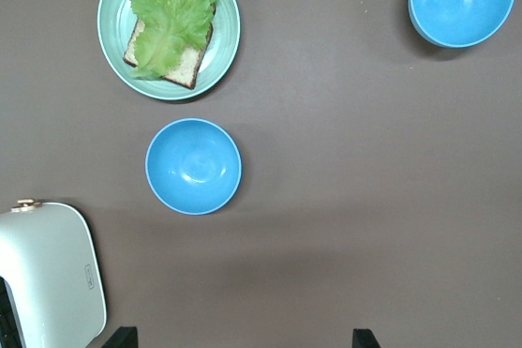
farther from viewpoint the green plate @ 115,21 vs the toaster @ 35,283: The green plate.
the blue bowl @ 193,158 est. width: 13.4 cm.
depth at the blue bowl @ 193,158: 54.8 cm.
